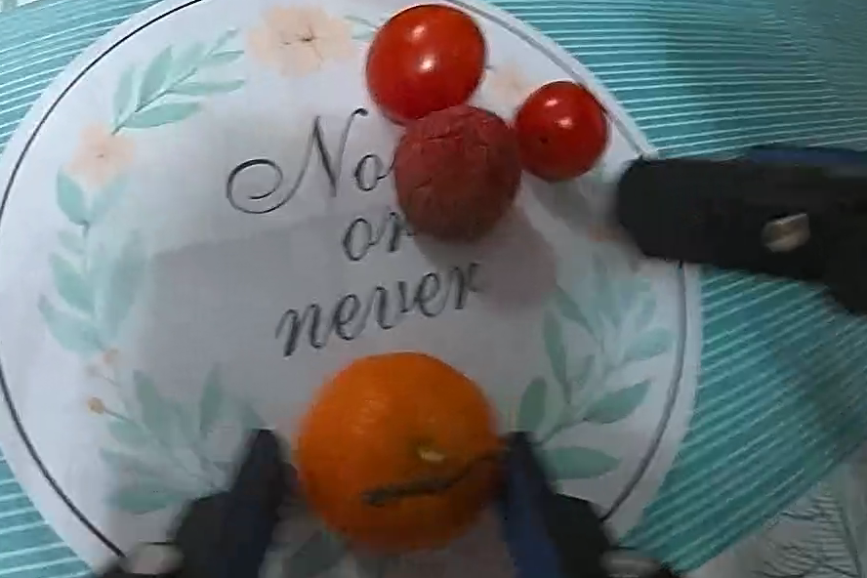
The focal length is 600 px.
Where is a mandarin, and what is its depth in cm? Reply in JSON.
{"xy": [395, 451], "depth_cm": 9.9}
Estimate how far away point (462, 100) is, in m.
0.151
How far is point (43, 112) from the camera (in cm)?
14.9
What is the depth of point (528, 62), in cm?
18.3
